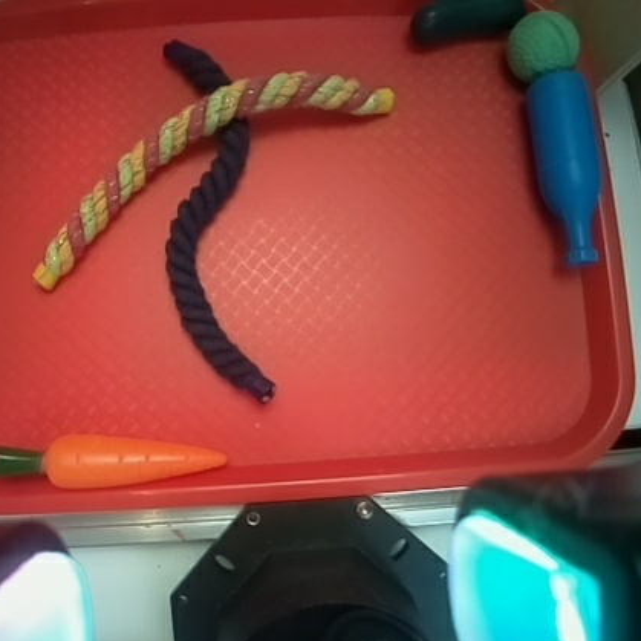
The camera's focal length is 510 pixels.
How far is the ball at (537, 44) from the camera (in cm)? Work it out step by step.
True size ≈ 4.1 cm
Edge pixels: (506, 55), (577, 31)
Size in pixels = √((577 − 506)² + (55 − 31)²) = 75 px
Distance from the camera = focal length × true size / size in pixels = 510 × 4.1 / 75 = 27.9 cm
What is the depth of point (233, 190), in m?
0.296
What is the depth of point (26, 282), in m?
0.295
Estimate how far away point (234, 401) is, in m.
0.293
